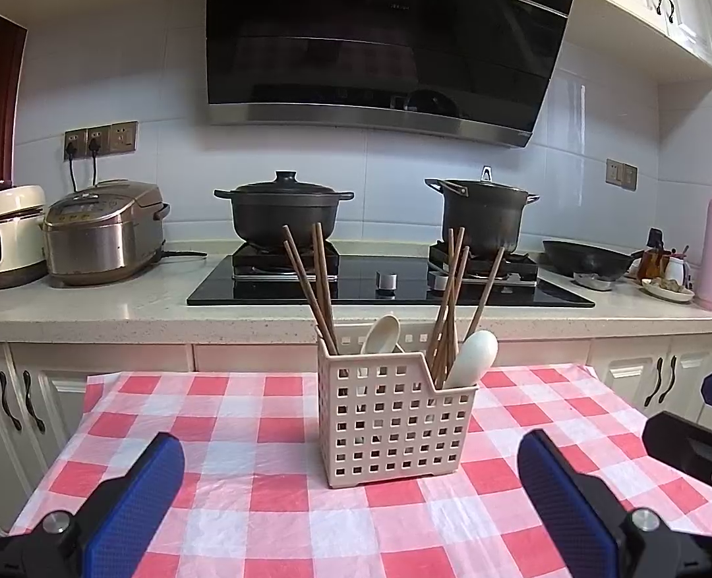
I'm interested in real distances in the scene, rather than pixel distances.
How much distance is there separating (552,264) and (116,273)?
118.7 cm

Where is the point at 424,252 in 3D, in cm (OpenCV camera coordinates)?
(20.3, -10.8, 119.0)

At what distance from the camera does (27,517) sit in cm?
25.2

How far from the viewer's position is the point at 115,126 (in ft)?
3.247

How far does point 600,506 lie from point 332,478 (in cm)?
33.4

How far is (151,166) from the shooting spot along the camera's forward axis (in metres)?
1.045

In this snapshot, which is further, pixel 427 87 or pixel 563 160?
pixel 563 160

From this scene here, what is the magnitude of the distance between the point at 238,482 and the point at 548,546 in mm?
310

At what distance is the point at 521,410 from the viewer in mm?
534

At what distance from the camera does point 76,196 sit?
0.729m

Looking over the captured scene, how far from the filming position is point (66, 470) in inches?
13.21

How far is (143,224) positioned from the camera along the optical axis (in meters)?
0.828

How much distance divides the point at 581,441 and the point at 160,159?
1.196m

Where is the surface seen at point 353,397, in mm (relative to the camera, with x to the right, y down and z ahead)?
(-2, 94, 345)

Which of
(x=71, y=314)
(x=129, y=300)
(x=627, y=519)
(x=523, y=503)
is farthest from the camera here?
(x=129, y=300)

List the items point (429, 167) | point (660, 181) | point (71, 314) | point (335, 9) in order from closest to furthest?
point (71, 314) < point (335, 9) < point (429, 167) < point (660, 181)

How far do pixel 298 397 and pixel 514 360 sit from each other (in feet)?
1.263

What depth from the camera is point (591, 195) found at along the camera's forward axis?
50.13 inches

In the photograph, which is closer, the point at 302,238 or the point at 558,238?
the point at 302,238

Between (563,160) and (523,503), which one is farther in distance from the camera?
(563,160)

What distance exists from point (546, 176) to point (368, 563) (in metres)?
1.300

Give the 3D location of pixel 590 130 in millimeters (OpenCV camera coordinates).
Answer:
(839, -589, 1214)

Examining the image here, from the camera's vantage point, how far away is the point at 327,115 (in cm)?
100.3
